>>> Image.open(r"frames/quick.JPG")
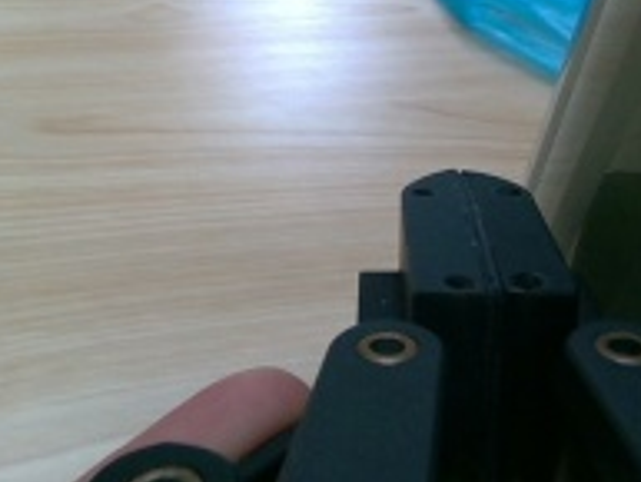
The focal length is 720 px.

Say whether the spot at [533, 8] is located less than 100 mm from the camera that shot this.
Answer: no
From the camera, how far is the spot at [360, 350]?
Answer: Somewhere near 70 mm.
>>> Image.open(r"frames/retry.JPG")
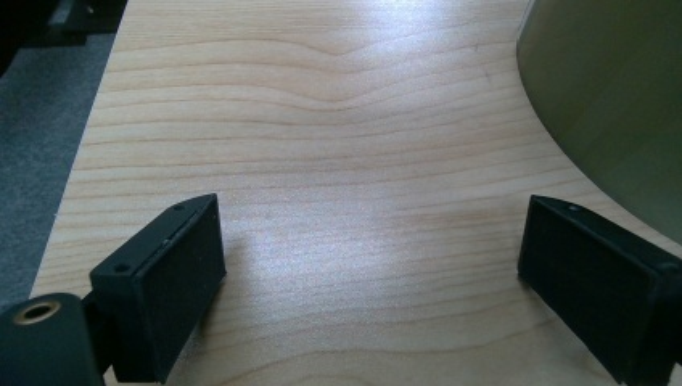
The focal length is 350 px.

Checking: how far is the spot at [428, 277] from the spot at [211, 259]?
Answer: Roughly 60 mm in a straight line.
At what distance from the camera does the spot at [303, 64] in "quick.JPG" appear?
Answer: Depth: 263 mm.
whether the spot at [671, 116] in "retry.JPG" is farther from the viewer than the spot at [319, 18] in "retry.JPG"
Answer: no
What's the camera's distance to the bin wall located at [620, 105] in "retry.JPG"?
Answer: That's 95 mm.
